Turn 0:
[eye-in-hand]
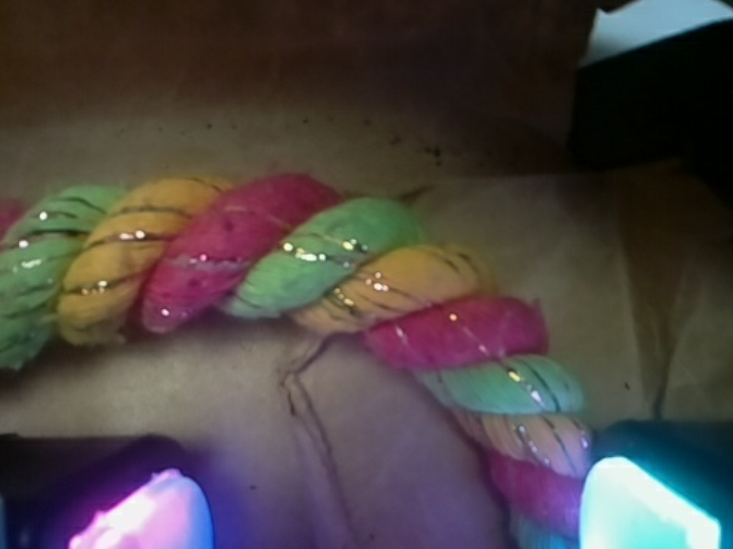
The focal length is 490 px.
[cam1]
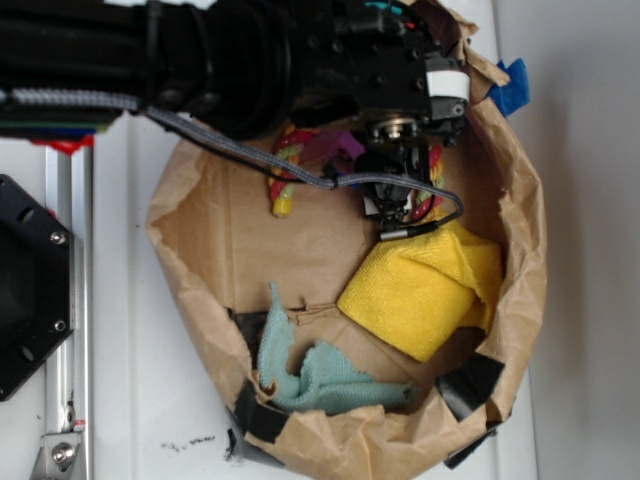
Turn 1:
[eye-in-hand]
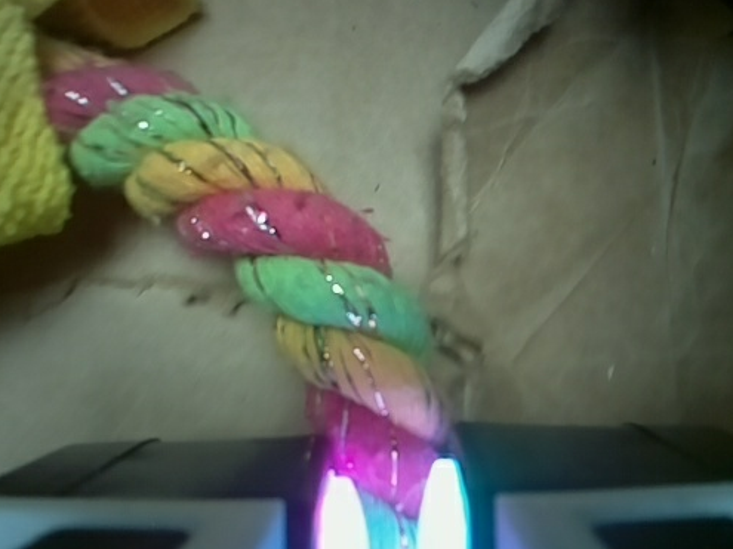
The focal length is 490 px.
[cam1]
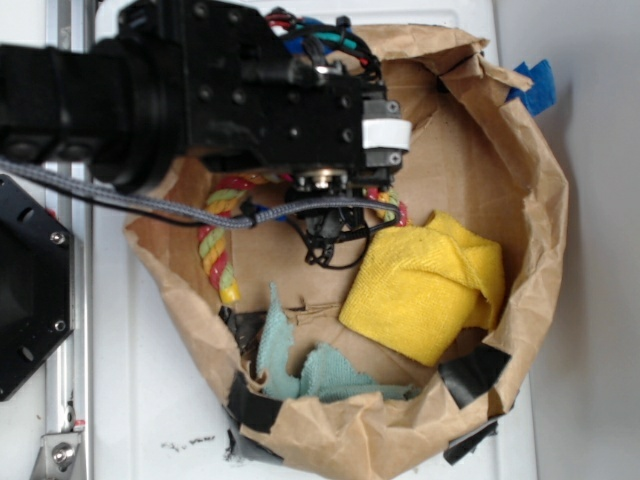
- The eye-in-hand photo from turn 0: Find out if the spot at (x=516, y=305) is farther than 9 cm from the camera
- no
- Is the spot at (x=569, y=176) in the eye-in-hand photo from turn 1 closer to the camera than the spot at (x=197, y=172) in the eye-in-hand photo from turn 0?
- no
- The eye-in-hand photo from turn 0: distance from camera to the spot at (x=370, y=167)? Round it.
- 8 cm
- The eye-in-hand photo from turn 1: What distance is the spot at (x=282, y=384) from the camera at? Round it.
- 8 cm
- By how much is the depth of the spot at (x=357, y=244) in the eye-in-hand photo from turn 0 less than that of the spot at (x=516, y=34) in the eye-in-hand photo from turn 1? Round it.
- 4 cm
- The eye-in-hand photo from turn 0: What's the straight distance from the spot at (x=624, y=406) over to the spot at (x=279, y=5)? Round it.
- 8 cm
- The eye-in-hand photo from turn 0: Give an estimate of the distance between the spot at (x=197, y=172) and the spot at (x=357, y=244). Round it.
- 3 cm
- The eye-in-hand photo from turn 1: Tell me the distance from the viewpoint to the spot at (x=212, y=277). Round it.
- 8 cm
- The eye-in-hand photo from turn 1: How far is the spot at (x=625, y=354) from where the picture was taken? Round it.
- 10 cm
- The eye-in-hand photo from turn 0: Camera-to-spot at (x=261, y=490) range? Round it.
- 7 cm
